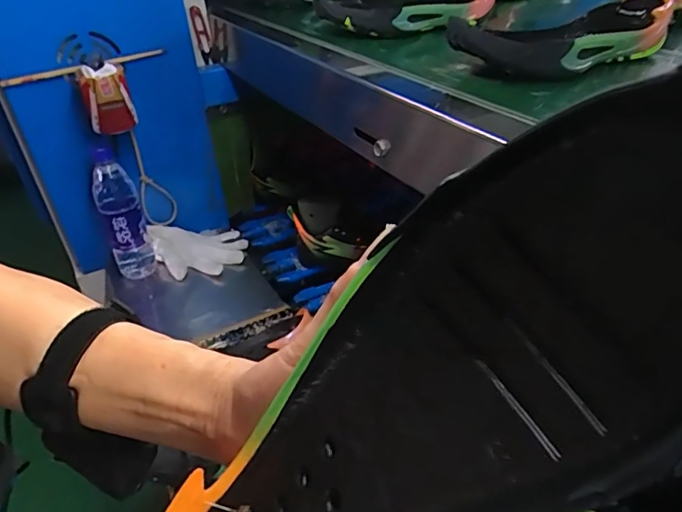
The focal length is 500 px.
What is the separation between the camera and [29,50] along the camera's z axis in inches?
31.20

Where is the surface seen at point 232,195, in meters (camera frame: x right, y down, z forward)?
(-0.221, -0.123, 1.018)

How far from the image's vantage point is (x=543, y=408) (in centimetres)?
13.9

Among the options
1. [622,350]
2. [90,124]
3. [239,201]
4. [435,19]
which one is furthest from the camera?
[239,201]

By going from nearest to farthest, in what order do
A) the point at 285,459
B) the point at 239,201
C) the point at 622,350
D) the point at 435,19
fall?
the point at 622,350
the point at 285,459
the point at 435,19
the point at 239,201

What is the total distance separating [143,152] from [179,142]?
0.202ft

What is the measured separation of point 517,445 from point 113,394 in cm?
20.6

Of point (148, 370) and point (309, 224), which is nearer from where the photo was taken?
point (148, 370)

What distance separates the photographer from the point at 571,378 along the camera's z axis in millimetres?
135

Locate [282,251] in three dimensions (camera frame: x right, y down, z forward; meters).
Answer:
(-0.113, -0.008, 0.962)

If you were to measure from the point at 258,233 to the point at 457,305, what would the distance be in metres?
0.897

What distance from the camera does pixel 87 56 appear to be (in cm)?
74.9

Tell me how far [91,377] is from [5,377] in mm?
55

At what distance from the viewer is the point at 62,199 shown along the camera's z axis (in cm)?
81.6

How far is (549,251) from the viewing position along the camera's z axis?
14.0 centimetres

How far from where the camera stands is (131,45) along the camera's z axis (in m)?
0.791

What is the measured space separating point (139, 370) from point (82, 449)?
0.268 ft

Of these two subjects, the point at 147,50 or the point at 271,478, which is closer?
the point at 271,478

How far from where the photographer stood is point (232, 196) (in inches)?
40.09

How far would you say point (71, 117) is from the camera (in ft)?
2.492

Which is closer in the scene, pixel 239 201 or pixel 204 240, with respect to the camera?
pixel 204 240

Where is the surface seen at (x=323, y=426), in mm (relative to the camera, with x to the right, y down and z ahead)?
(-6, 63, 187)

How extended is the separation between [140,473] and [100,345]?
91 mm
